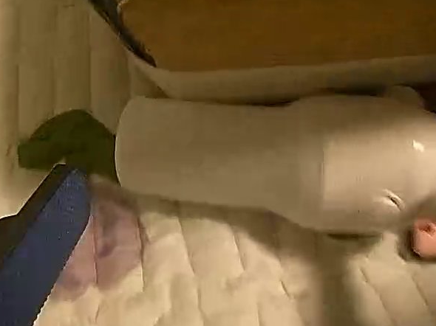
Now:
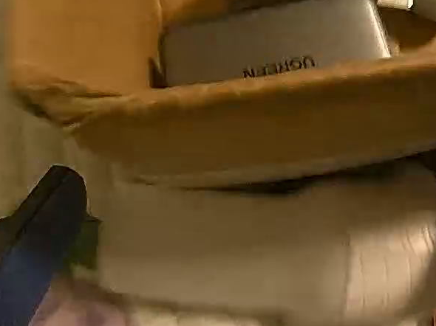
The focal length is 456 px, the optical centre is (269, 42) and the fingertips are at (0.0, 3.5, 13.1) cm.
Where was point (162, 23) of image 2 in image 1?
out of view
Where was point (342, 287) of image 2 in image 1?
[329, 192]
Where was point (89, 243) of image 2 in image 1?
[106, 154]
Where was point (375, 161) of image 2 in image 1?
[366, 81]
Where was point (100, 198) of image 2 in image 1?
[118, 109]
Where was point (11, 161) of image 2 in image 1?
[43, 83]
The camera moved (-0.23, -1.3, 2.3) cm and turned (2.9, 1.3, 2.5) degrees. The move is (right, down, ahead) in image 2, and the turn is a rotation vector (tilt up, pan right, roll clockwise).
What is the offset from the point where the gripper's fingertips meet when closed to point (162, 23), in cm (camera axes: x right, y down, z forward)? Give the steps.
Match in image 1: out of view, so can't triangulate
Depth ≈ 17.0 cm
Right of the camera = (x - centre x) * depth / focal length = (162 - 269) * 17.0 / 456 = -4.0 cm
Down from the camera = (y - centre y) * depth / focal length = (23 - 42) * 17.0 / 456 = -0.7 cm
Offset = (right, down, depth) - fingertips = (-4.0, -0.7, 17.0) - (0.0, 3.5, 13.1) = (-4.0, -4.2, 3.9) cm
Between the fingers? no
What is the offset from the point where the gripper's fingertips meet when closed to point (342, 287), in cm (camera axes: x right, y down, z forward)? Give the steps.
Match in image 1: (329, 192)
Lens distortion: too large to triangulate
Depth ≈ 8.9 cm
Right of the camera ≈ 1.6 cm
Down from the camera ≈ 5.4 cm
Offset = (right, down, depth) - fingertips = (1.6, 5.4, 8.9) - (0.0, 3.5, 13.1) = (1.6, 1.9, -4.2) cm
Between the fingers? maybe
